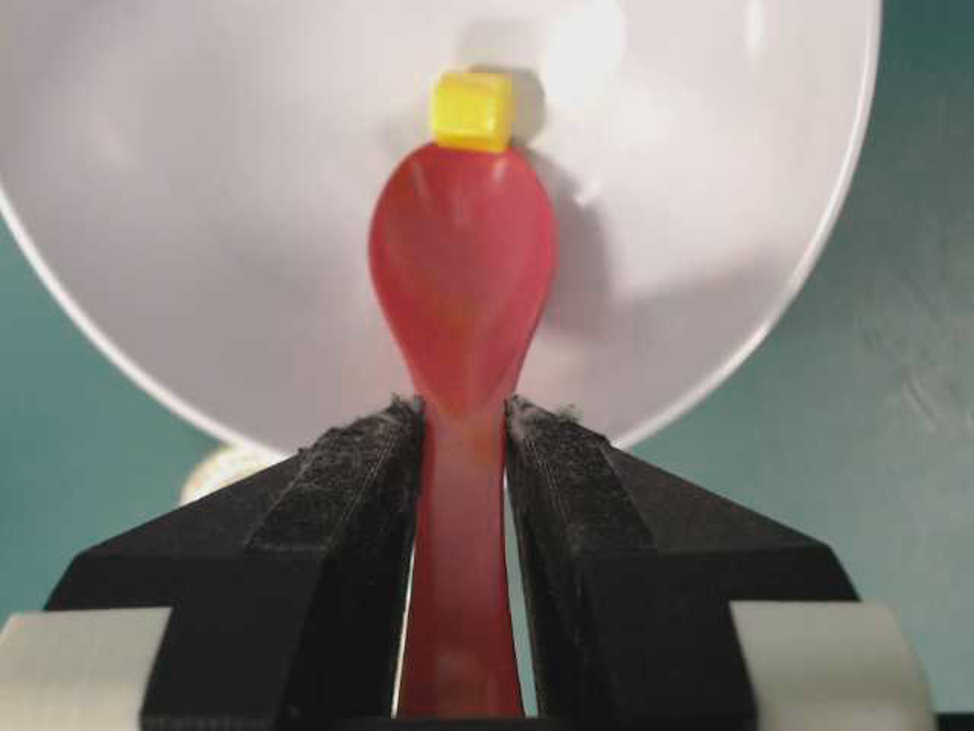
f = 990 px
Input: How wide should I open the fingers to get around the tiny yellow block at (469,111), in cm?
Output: approximately 1.7cm
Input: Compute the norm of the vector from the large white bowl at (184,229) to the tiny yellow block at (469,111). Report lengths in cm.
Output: approximately 6.2cm
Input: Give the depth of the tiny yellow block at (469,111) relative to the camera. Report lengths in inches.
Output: approximately 7.8in
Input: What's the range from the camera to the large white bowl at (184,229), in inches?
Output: approximately 7.9in
